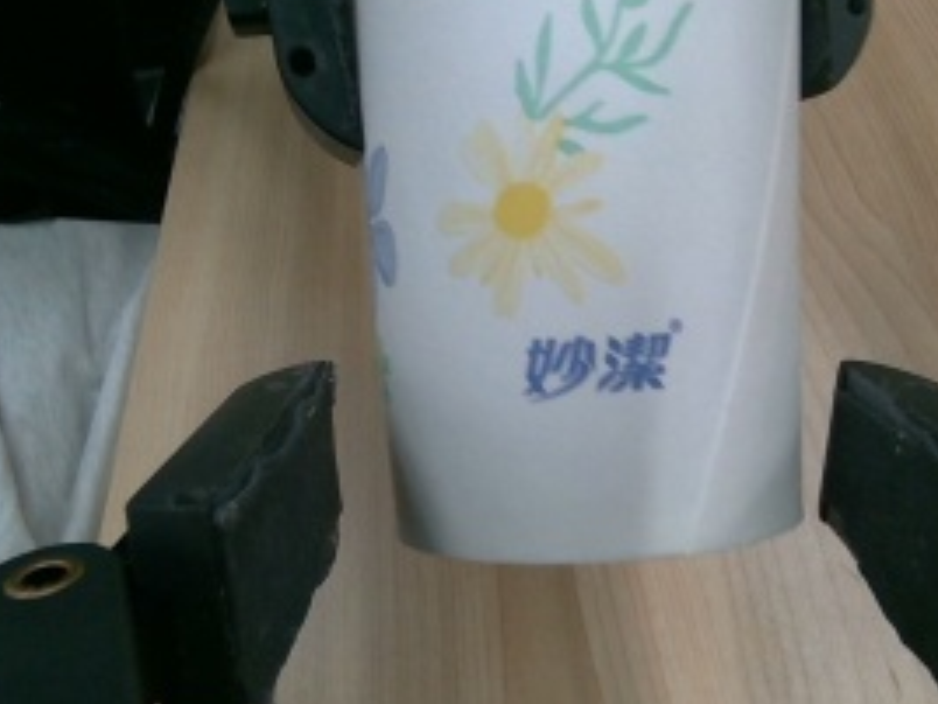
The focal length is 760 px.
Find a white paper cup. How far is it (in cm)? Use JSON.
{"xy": [579, 78], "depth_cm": 8.3}
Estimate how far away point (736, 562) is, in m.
0.195
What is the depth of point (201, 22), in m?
0.340
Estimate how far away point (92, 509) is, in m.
0.239
